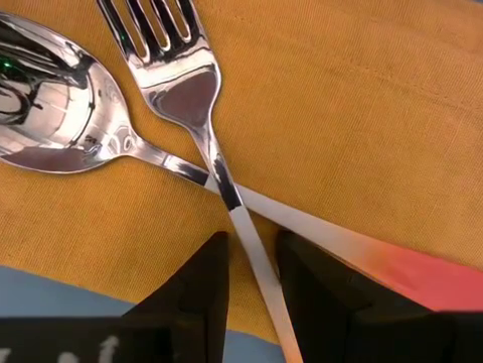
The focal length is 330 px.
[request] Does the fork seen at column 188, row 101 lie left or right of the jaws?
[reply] left
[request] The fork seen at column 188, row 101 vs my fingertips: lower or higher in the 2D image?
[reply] higher
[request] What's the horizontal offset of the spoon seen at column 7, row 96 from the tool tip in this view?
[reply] left: 7.3 cm
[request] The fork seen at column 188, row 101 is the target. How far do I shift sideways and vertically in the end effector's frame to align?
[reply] left: 2.0 cm; up: 4.5 cm
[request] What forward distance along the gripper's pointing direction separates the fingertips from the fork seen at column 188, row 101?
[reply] 0.7 cm
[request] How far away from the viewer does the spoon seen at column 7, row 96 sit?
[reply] 9.6 cm
